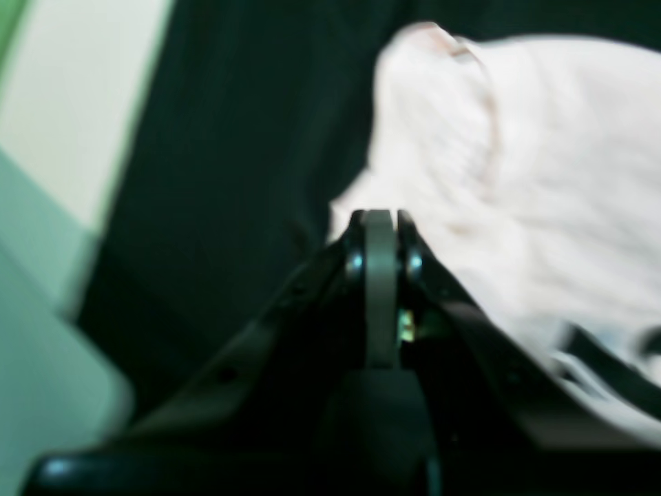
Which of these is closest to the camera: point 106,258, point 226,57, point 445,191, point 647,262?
point 647,262

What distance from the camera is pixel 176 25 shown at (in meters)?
0.327

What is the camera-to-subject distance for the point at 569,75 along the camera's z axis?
0.182 m

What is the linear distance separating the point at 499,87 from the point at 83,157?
398 mm

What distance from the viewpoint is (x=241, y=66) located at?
0.296m

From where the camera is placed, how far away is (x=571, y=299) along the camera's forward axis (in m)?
0.192

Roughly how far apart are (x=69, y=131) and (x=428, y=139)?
0.378 meters

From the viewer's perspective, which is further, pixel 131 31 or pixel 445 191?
pixel 131 31

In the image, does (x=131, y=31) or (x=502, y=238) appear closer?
(x=502, y=238)

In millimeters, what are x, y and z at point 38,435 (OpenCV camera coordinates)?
(-352, 228, 493)

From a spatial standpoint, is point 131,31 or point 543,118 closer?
point 543,118

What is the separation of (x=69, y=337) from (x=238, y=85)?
13.74 inches

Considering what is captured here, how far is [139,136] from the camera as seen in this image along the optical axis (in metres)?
0.362

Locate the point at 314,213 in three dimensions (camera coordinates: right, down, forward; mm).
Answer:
(-10, -25, 274)

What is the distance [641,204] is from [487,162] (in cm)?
8.2

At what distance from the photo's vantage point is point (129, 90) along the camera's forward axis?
14.29 inches

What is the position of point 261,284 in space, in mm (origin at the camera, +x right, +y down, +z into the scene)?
(-53, 29, 304)

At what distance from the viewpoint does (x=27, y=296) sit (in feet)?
1.608

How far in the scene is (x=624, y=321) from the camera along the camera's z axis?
0.176 metres

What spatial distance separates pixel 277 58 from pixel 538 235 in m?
0.218

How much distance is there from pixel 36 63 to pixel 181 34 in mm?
220

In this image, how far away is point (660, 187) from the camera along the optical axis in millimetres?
167

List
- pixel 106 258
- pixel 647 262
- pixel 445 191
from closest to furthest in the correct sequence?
pixel 647 262 < pixel 445 191 < pixel 106 258
